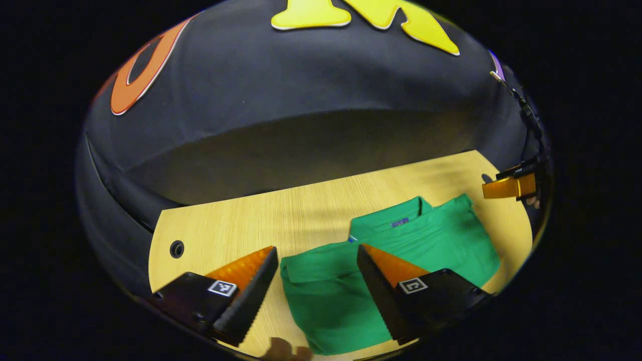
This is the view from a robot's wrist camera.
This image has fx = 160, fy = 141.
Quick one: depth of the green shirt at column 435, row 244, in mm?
It's about 217 mm away.
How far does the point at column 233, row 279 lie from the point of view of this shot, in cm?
7.8 cm, roughly.
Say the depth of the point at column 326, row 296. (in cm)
18.5 cm from the camera.
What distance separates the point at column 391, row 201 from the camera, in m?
It's about 0.290 m away.
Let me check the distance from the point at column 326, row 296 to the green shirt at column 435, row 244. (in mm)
Estimated: 213 mm.
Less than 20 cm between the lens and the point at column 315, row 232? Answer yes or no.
No.
